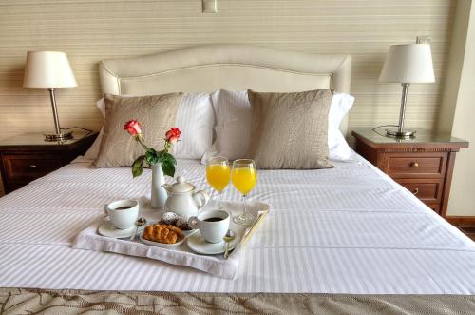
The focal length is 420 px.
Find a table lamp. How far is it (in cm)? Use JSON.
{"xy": [407, 74], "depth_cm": 215.7}
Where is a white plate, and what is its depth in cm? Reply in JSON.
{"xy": [209, 246], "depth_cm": 118.6}
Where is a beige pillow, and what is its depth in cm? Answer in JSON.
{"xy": [149, 121], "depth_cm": 199.3}
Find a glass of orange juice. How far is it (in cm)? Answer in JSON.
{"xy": [244, 186], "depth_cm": 141.9}
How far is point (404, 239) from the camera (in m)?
1.27
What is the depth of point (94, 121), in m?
2.69
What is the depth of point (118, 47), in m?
2.54
